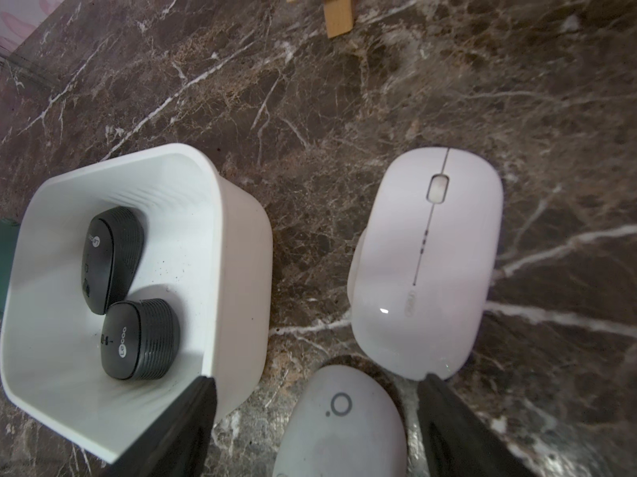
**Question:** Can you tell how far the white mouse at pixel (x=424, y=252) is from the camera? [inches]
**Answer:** 4.7

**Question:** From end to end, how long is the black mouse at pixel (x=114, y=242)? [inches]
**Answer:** 3.9

